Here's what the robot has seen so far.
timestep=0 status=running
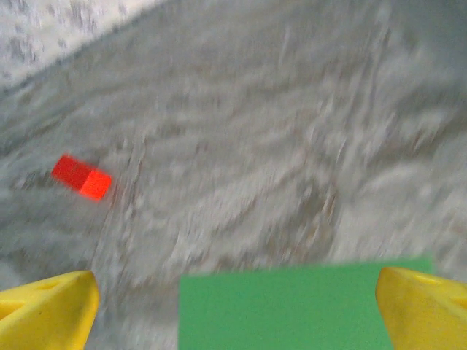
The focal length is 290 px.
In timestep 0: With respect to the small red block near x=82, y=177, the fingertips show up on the right side of the frame.
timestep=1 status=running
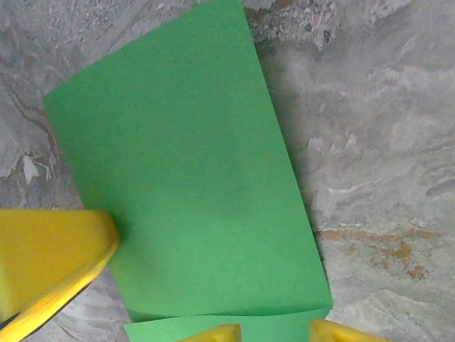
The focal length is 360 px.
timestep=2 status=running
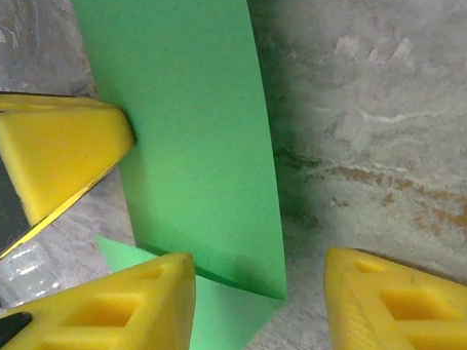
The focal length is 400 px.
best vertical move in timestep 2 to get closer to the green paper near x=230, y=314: down
